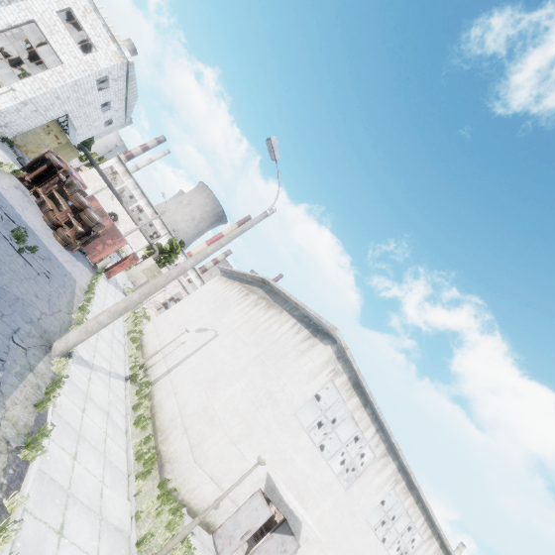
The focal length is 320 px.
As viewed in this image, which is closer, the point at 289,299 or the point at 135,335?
the point at 289,299

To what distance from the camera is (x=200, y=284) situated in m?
71.0

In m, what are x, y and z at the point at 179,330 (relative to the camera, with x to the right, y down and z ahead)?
(-6.46, 3.49, 21.17)

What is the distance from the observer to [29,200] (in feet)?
67.5

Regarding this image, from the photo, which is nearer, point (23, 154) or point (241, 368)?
point (241, 368)

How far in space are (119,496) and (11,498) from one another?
335cm

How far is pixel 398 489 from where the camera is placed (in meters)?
16.4

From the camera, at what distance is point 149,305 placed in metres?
34.6

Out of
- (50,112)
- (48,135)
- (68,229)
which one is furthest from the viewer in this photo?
(48,135)

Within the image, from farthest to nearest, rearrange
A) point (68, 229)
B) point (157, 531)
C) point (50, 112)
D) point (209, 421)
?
point (50, 112) > point (68, 229) > point (209, 421) > point (157, 531)

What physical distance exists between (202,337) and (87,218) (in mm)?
10860

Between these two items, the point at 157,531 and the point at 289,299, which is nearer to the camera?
the point at 157,531

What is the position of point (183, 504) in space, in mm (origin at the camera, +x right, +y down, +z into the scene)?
(-2956, 7170, 10240)

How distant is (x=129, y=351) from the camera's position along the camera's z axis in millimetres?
18608

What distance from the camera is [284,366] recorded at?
511 inches

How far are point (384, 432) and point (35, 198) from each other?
2677 cm

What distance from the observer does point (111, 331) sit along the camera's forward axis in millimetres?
17930

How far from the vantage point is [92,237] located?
21523 mm

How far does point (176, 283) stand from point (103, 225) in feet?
49.2

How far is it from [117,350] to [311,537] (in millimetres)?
12661

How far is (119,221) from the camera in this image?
61.8m

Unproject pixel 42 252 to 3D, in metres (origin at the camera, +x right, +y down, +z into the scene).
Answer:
(-11.52, -1.24, 15.67)

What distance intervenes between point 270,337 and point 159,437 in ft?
20.1
